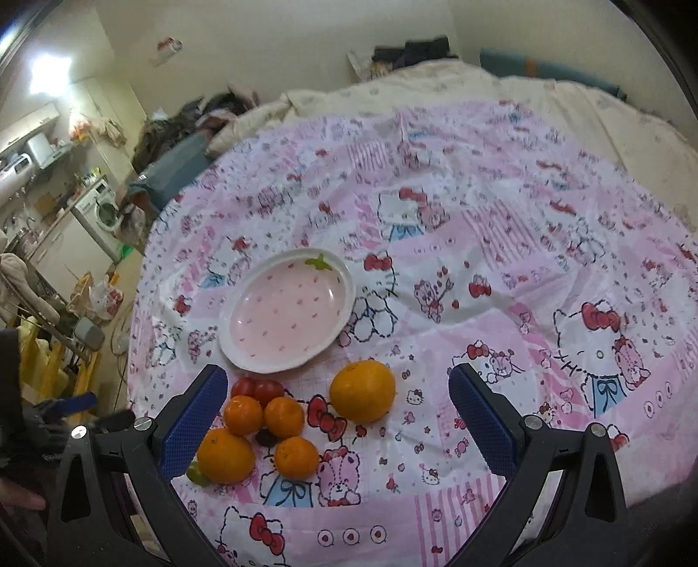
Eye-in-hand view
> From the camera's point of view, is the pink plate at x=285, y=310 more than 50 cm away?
No.
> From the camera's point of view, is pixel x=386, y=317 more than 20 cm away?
Yes.
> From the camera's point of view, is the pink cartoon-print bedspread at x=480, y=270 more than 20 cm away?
Yes.
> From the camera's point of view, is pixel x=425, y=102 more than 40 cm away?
Yes.
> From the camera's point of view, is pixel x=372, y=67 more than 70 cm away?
Yes.
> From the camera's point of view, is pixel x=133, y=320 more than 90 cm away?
No.
